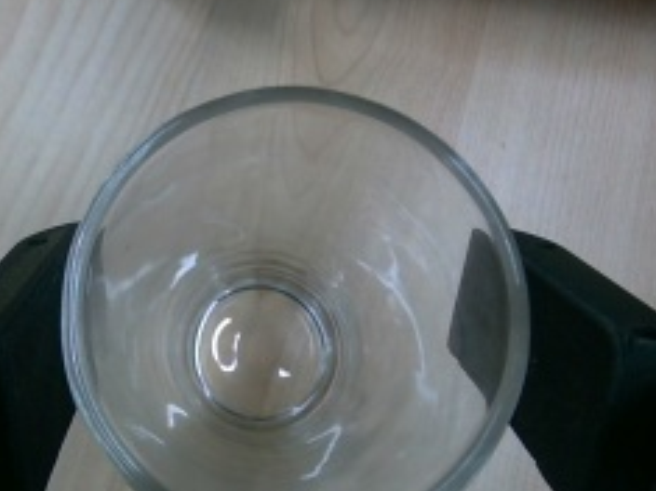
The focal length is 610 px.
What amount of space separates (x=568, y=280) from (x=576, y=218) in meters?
0.133

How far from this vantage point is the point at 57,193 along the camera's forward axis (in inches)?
7.37

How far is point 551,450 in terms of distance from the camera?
0.292ft

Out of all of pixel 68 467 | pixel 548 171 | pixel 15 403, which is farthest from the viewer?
pixel 548 171

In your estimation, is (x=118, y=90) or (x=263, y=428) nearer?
(x=263, y=428)

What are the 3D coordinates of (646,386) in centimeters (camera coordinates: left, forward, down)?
(-3.6, 7.7, 1.6)

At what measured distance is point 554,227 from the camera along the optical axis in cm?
21.1

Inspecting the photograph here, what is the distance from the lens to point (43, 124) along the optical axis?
7.55 inches

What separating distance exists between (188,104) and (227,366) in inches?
3.53

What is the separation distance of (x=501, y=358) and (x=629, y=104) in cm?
17.3

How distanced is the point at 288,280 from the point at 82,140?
0.087 meters

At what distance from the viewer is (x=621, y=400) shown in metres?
0.078

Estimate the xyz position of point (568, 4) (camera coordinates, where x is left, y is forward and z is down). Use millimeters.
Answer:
(-84, 232, -86)

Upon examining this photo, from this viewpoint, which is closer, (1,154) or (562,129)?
(1,154)

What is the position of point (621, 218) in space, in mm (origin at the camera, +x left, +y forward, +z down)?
(-94, 215, -9)

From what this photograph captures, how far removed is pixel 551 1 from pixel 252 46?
4.26 inches

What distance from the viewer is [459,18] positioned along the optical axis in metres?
0.224

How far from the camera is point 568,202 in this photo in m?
0.214

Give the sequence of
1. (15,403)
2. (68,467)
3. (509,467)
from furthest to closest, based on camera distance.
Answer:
(509,467)
(68,467)
(15,403)

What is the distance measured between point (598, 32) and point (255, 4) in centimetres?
12.1

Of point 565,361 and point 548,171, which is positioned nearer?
point 565,361

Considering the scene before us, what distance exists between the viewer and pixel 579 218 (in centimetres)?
21.3

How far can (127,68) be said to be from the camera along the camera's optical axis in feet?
0.659
